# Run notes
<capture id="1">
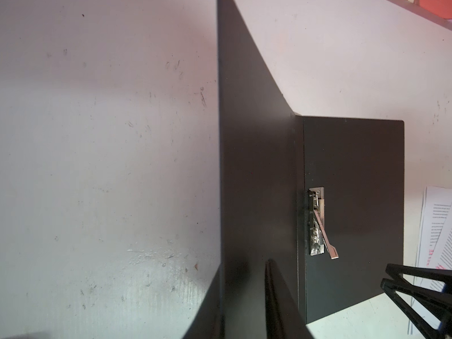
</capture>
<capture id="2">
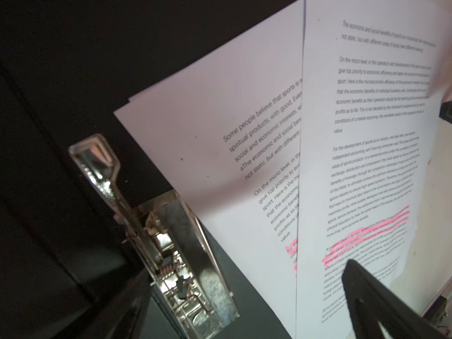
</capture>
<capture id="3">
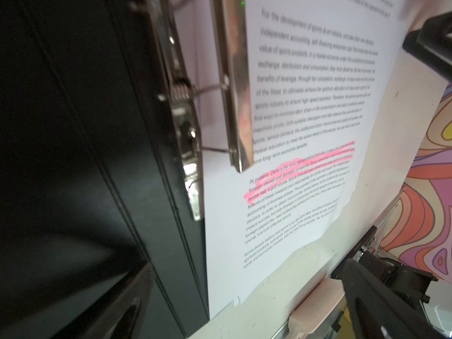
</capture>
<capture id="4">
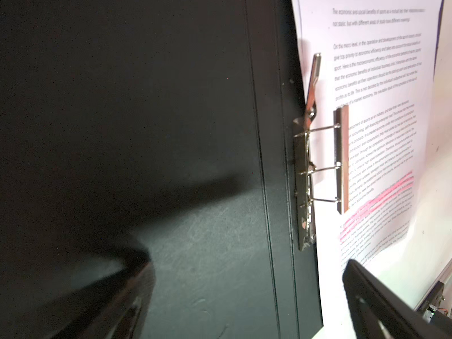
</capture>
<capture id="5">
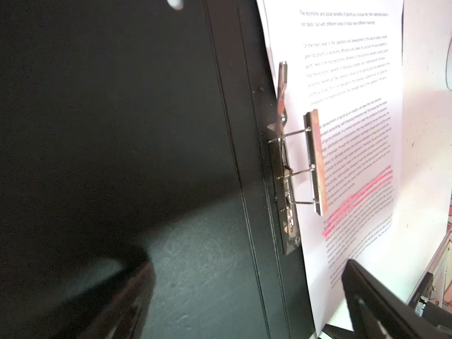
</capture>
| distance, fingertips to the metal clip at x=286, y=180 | 73mm |
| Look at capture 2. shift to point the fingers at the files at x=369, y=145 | 111mm to the right, 27mm up |
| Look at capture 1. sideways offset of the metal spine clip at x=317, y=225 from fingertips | 119mm to the right |
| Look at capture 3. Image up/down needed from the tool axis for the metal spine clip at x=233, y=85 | Up |
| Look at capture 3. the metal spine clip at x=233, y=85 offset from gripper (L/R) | 3mm to the left |
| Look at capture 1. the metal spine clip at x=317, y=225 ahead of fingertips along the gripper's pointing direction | 168mm |
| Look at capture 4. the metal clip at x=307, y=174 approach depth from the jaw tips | 61mm |
